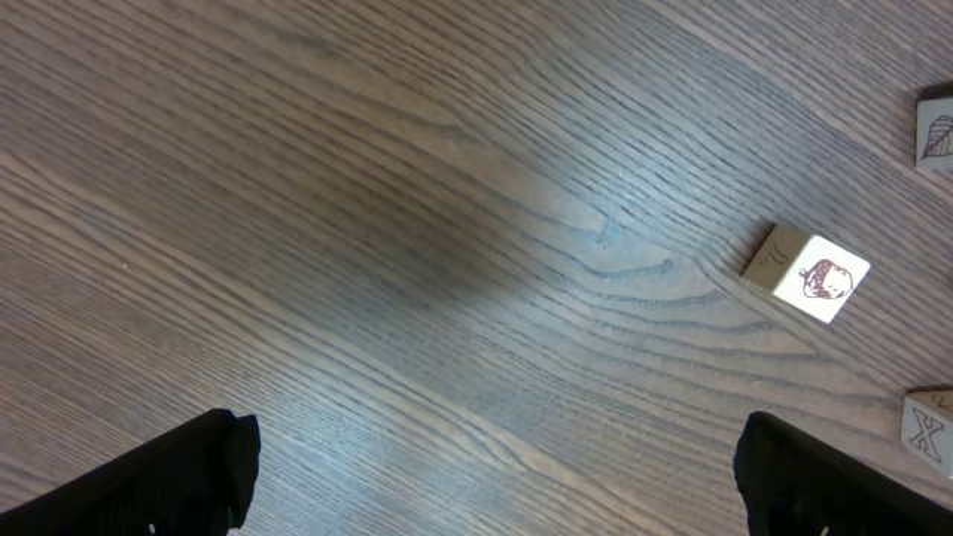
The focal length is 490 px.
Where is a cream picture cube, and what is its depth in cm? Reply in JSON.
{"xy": [801, 268], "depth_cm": 20.6}
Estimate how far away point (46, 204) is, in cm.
23.4
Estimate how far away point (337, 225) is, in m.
0.235
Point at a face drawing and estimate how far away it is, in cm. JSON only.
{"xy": [828, 280], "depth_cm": 20.6}
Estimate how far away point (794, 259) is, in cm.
20.6
